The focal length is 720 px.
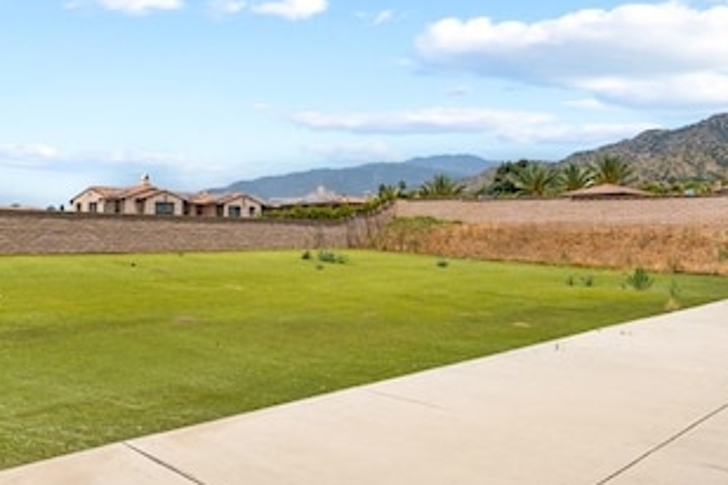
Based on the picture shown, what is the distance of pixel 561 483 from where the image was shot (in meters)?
4.61

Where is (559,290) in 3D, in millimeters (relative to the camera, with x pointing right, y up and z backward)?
(4823, -1159, -19524)

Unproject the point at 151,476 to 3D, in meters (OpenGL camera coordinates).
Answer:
(-1.24, -1.34, -4.14)

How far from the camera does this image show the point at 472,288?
1919 centimetres

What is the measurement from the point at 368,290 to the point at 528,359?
8.65 m

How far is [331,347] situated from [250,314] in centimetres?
308

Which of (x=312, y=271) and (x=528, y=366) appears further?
(x=312, y=271)

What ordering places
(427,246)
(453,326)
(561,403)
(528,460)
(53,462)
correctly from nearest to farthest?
(53,462), (528,460), (561,403), (453,326), (427,246)

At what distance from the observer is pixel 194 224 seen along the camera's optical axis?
32829 mm

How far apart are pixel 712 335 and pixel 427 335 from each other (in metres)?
4.31

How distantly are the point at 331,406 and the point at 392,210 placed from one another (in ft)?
133

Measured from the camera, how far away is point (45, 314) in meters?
10.8

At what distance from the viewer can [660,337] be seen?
11.1 meters

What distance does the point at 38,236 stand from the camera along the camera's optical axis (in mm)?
26155

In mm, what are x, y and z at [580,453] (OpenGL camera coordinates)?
(1397, -1386, -5252)

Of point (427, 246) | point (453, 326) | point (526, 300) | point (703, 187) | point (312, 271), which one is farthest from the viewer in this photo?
point (703, 187)

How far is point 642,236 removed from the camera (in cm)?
3570

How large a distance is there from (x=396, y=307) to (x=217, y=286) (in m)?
5.00

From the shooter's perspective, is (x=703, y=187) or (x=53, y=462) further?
(x=703, y=187)

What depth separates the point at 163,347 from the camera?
845 centimetres

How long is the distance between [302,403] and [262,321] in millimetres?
5123

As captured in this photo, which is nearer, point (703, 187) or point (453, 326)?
point (453, 326)

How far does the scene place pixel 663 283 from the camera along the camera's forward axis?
2374 centimetres
